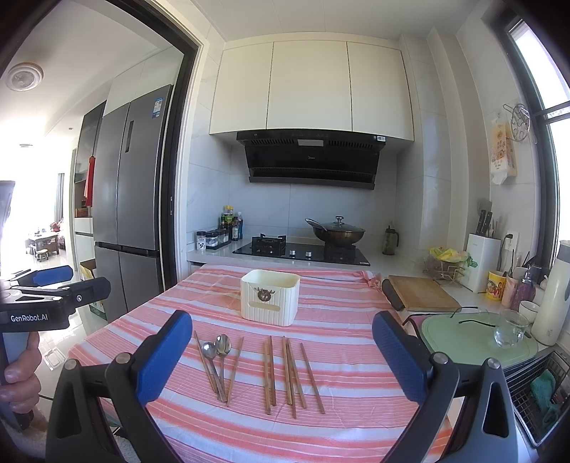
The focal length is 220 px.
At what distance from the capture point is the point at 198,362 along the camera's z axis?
41.4cm

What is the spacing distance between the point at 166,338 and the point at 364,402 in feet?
1.315

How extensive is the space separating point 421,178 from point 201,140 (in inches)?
49.85

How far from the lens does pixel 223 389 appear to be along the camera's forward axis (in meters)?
0.346

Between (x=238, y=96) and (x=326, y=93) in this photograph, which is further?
(x=238, y=96)

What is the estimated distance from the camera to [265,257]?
1133mm

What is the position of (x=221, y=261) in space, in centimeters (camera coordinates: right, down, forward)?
(-31.1, 7.8, 110.7)

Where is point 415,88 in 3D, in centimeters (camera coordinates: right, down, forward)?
(77.7, -91.6, 84.0)

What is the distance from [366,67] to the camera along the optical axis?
3.103 feet

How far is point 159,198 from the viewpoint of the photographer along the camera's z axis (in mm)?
1068

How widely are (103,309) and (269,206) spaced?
5.903ft

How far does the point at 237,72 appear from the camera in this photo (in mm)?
1098

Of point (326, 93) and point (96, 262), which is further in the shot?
point (96, 262)

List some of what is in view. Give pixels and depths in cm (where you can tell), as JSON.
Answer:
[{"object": "pink striped tablecloth", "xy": [341, 424], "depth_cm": 26.9}, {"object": "cream utensil box", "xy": [270, 297], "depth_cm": 59.4}, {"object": "green tray", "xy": [473, 335]}]

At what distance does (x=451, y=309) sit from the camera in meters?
0.517

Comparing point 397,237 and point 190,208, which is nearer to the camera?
point 190,208

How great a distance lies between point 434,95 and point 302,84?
0.805 metres

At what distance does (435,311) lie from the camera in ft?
1.743
